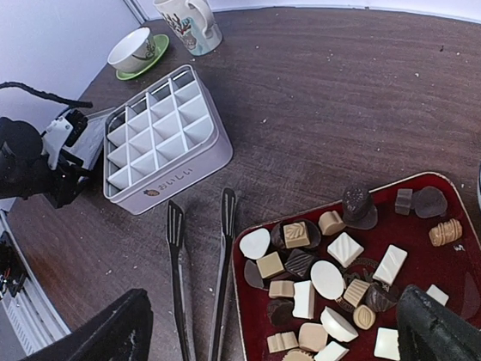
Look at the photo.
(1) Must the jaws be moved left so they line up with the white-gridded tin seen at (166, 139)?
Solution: Yes.
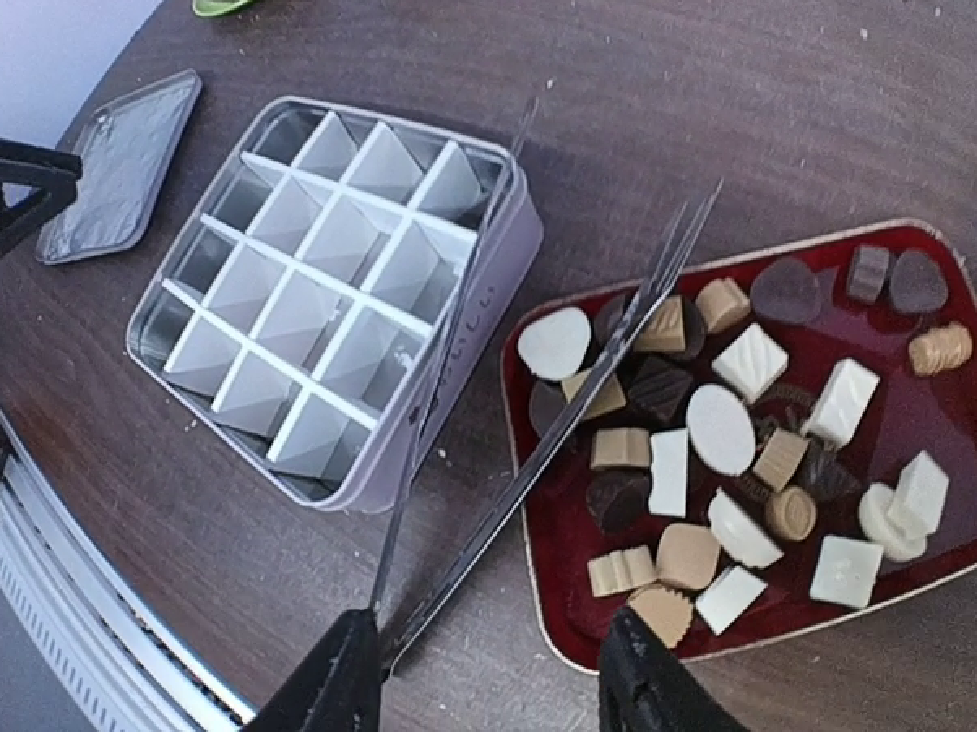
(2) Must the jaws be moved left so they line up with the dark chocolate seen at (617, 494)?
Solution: No.
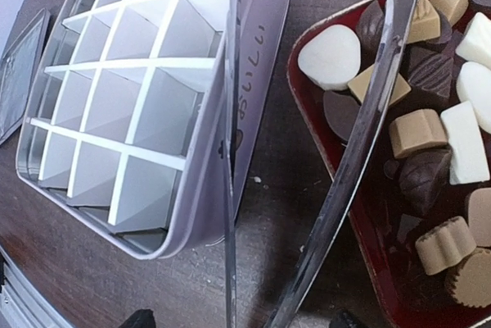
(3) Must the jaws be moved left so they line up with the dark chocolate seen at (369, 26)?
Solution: No.
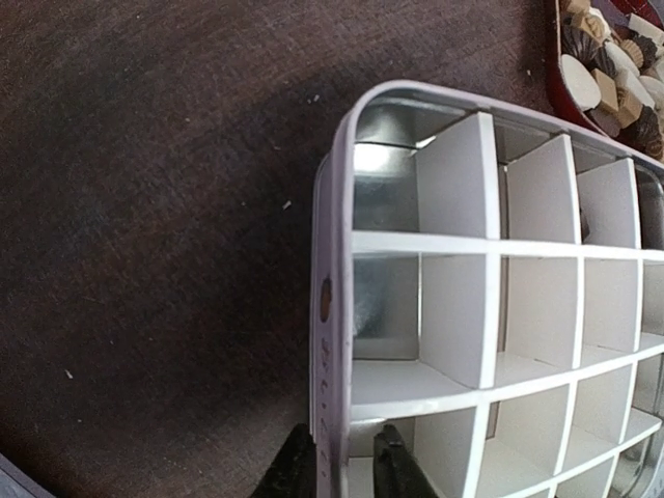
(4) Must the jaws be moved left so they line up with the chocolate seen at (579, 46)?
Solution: No.
